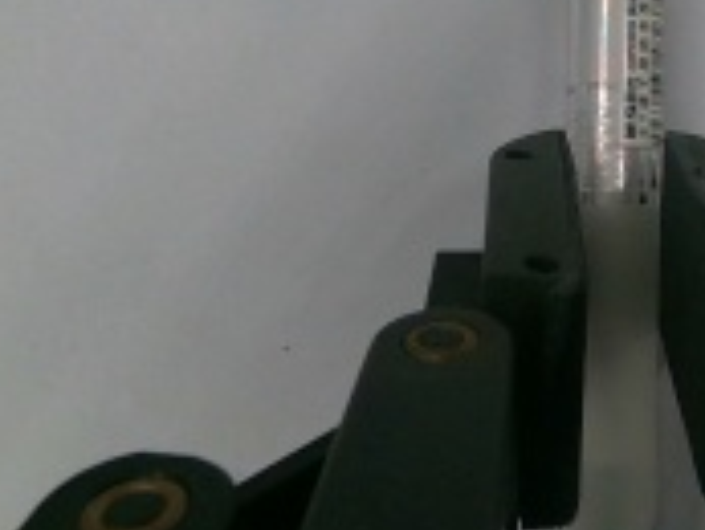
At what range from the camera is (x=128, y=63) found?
139mm

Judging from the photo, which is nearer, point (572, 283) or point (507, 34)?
point (572, 283)

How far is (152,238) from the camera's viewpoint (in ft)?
0.46

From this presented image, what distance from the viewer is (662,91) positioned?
93 mm

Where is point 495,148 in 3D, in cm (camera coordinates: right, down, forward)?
(1.9, -1.6, 11.6)

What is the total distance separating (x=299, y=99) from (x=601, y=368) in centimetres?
5.9

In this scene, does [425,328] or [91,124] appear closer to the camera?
[425,328]

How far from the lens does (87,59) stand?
0.467 feet

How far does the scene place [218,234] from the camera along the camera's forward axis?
0.14m

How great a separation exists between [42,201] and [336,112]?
0.05 metres

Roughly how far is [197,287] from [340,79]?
1.46 inches

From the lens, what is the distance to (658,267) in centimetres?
9.2

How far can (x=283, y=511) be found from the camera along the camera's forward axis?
71mm

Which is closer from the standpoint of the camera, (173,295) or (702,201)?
(702,201)

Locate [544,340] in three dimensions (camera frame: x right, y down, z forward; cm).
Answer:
(1.7, 0.7, 7.8)

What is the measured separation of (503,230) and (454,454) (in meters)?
0.03

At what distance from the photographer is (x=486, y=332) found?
75 mm
